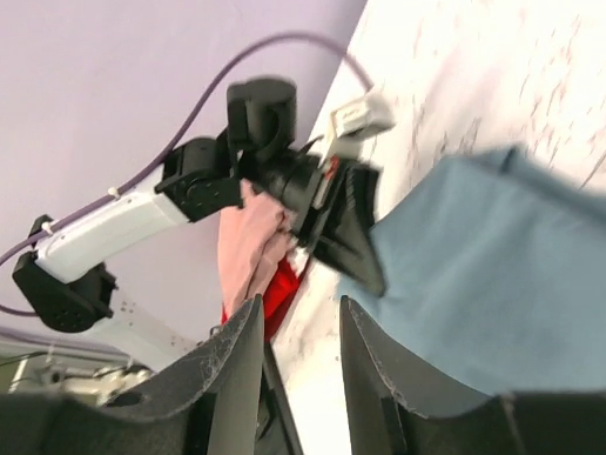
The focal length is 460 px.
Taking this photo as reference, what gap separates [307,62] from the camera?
2.904 feet

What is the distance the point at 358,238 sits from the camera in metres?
0.433

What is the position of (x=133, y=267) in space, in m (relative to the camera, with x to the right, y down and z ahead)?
(-0.364, 0.086, 0.984)

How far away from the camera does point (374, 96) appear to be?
41.1cm

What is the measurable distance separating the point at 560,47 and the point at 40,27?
2.465 feet

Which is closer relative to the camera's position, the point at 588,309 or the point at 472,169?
the point at 588,309

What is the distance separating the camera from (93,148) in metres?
0.854

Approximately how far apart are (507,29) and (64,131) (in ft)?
2.395

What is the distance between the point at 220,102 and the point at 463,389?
0.860 metres

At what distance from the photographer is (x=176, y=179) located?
46.8cm

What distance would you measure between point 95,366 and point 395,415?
3.644 ft

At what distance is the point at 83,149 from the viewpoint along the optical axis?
850mm

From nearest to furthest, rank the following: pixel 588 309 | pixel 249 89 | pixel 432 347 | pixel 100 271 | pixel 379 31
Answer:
pixel 588 309, pixel 432 347, pixel 249 89, pixel 100 271, pixel 379 31

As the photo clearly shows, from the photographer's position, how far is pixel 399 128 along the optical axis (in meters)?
0.609

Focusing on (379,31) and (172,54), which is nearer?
(379,31)

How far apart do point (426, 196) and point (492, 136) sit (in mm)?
95

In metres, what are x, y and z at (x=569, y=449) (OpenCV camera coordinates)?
(0.018, 0.015, 0.031)

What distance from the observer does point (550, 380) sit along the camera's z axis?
30.8 centimetres

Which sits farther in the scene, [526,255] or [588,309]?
[526,255]

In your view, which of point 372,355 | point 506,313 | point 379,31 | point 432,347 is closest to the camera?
point 372,355

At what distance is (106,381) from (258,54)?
774mm

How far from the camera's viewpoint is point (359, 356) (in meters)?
0.099

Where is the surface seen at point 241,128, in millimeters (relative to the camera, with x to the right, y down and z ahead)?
(-60, -96, 455)
